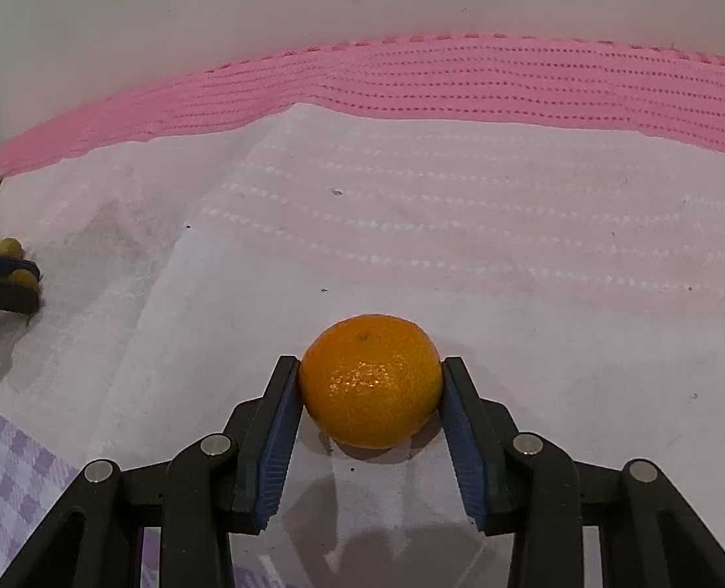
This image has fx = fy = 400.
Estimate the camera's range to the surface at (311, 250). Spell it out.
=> Seventeen centimetres
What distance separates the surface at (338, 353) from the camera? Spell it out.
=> Ten centimetres
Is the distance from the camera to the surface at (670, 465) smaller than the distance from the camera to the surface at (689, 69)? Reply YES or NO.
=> YES
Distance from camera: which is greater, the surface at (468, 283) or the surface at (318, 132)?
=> The surface at (318, 132)
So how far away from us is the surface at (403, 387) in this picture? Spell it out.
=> Nine centimetres
